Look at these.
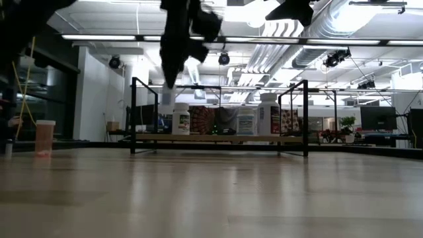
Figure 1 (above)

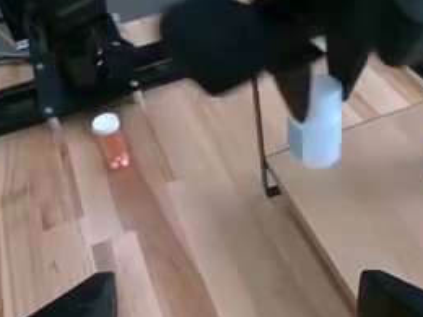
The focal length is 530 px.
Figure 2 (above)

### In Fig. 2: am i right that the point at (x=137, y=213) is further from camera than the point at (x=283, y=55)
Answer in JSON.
{"result": true}

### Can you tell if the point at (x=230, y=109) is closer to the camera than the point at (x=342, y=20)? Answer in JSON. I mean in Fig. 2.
{"result": false}

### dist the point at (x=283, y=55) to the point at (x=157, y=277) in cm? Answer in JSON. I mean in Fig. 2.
{"result_cm": 24.4}

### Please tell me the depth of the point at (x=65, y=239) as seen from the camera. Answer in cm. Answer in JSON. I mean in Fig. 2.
{"result_cm": 49.8}

